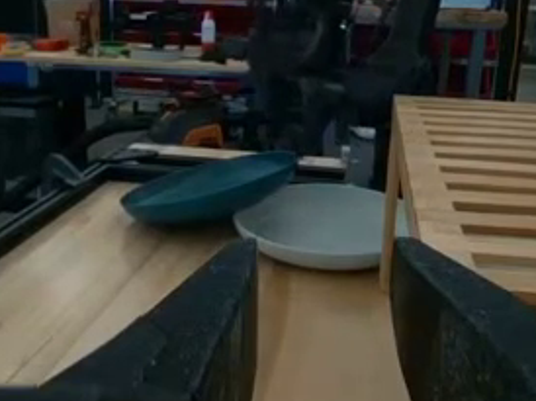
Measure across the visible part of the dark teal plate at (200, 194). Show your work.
Physical size ≈ 17.3 cm
Opposite edges: (131, 215), (295, 168)
Size in pixels = √((295 − 131)² + (215 − 168)²) = 171 px
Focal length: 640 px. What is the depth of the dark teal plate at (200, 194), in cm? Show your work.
Depth = focal length × physical size / size in pixels = 640 × 17.3 / 171 = 64.7 cm
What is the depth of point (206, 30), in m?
3.294
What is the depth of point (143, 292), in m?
0.537
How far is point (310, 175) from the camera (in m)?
0.827
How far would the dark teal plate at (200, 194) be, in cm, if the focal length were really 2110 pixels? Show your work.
Depth = focal length × physical size / size in pixels = 2110 × 17.3 / 171 = 213.5 cm
